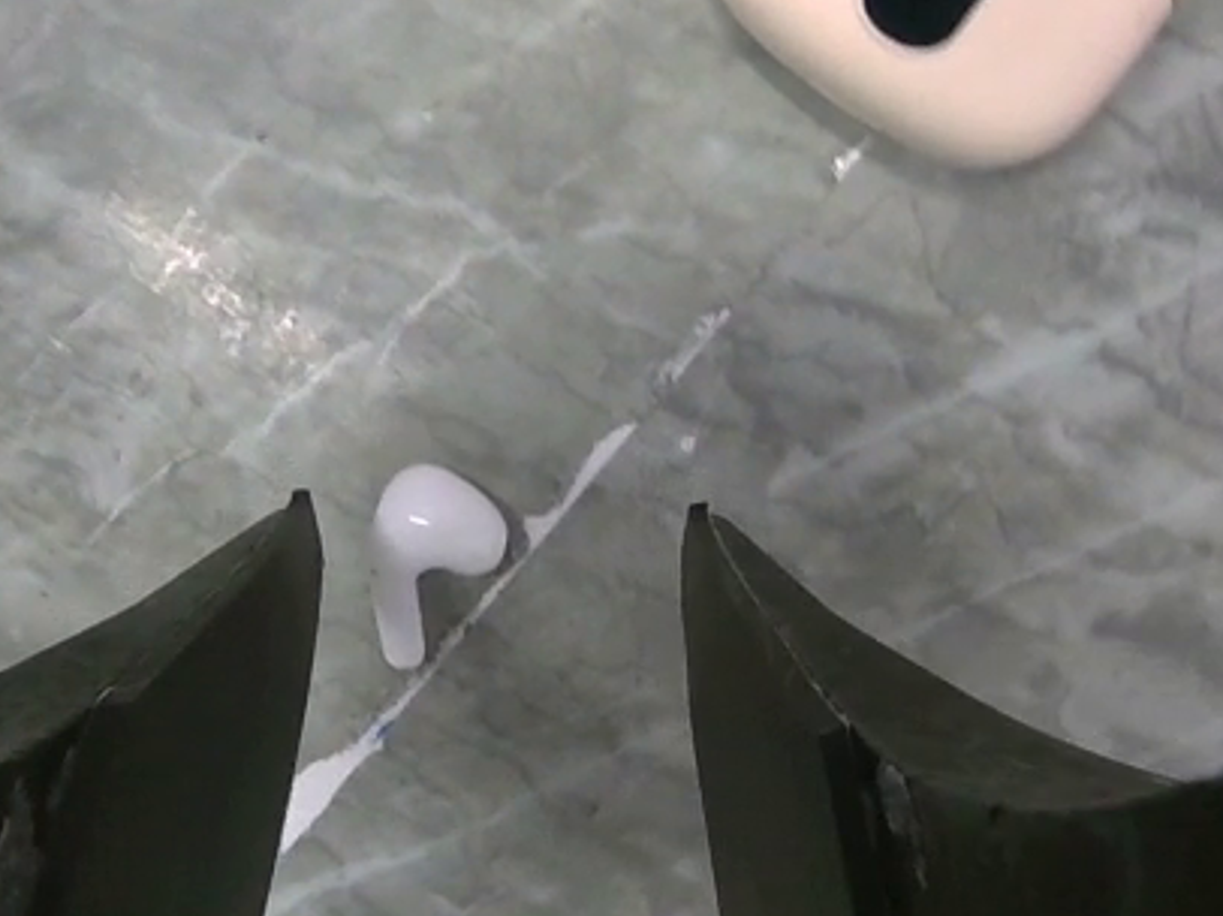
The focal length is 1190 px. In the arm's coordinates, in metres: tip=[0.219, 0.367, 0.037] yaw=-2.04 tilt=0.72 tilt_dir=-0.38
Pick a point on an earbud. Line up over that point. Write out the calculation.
Earbud: at (438, 522)
Where the gripper would land: (514, 494)
Offset right in the image ≈ -0.012 m
Offset up in the image ≈ -0.004 m
Image right, in the arm's axes = (cos(yaw), sin(yaw)) = (cos(-2.04), sin(-2.04)) = (-0.452, -0.892)
Image up, in the arm's axes = (-sin(yaw), cos(yaw)) = (0.892, -0.452)
Move = offset right × image right + offset up × image up = -0.012 × (-0.452, -0.892) + (-0.004) × (0.892, -0.452) = (0.002, 0.013) m
Target = tip + move = (0.219, 0.367) + (0.002, 0.013) = (0.221, 0.380) m
Length of the move = √(0.002² + 0.013²) = 0.013 m
Already lined up (within 0.02 m)? 0.013 < 0.02, so yes
